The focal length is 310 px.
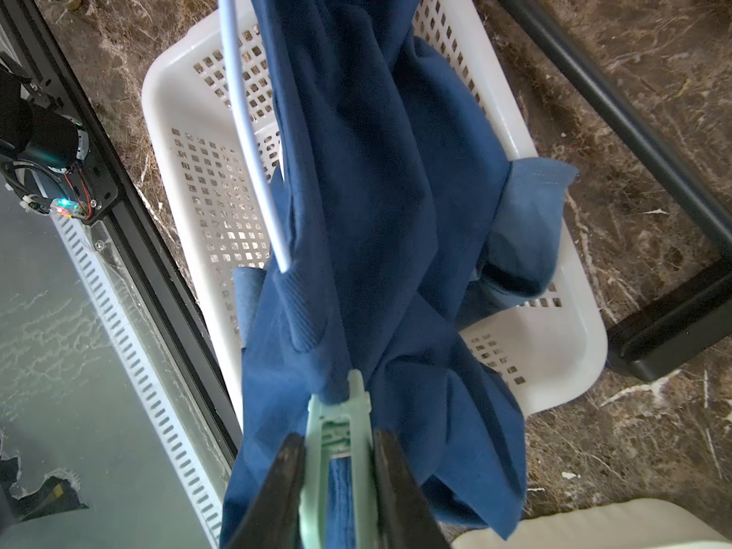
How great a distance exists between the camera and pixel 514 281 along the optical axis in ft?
0.77

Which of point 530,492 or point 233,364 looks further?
point 530,492

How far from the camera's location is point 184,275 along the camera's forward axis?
36.2 cm

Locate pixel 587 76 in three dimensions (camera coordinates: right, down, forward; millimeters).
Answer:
(185, -156, 276)

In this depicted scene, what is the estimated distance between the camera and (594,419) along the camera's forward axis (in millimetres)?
305

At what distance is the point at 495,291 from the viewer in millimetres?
254

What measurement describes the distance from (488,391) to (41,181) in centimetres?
56.8

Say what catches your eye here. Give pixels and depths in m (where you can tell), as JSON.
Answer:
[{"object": "teal clothespin", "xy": [337, 418], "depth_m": 0.095}, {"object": "light blue wire hanger", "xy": [247, 142]}]

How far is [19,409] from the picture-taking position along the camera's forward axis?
0.39 m

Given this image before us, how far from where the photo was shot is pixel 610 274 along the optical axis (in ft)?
0.99

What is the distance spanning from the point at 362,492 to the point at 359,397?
2.8cm

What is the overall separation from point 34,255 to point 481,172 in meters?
0.57

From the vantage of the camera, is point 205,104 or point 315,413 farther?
point 205,104

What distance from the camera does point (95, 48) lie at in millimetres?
379

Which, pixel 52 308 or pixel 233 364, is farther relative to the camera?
pixel 52 308

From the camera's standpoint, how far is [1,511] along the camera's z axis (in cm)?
39.7

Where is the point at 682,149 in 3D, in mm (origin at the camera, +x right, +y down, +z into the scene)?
(278, -103, 296)

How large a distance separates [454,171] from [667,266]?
232 millimetres
